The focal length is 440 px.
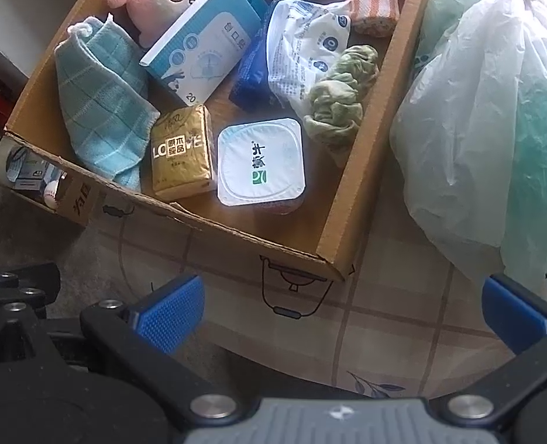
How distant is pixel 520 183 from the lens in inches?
8.71

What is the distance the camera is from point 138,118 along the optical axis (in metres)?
0.39

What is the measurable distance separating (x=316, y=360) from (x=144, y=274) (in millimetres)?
176

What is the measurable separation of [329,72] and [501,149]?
0.15 metres

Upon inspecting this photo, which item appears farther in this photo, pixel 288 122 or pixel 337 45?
pixel 337 45

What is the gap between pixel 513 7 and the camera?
0.674ft

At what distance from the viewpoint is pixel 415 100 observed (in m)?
0.25

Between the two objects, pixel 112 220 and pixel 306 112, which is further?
pixel 112 220

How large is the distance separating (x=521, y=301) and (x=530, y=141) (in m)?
0.14

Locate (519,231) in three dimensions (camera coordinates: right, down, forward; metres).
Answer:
(0.151, 0.008, 0.242)

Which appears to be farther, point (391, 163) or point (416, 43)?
point (391, 163)

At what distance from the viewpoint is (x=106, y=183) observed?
0.938 feet

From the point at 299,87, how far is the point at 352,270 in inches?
5.92

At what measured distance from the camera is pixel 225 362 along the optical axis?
2.519 ft

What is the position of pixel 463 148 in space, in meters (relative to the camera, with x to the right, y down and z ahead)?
(0.113, -0.043, 0.242)

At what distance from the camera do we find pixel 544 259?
246 mm

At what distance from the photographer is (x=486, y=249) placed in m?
0.29

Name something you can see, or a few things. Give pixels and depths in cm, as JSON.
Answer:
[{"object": "white tub", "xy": [260, 162], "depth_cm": 31.7}, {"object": "teal cloth", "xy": [107, 107], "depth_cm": 35.9}, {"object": "tied plastic bag", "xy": [528, 100], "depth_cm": 20.8}, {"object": "green scrunched cloth", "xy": [341, 91], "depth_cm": 30.8}, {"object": "cardboard box", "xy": [387, 100], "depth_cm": 25.3}]
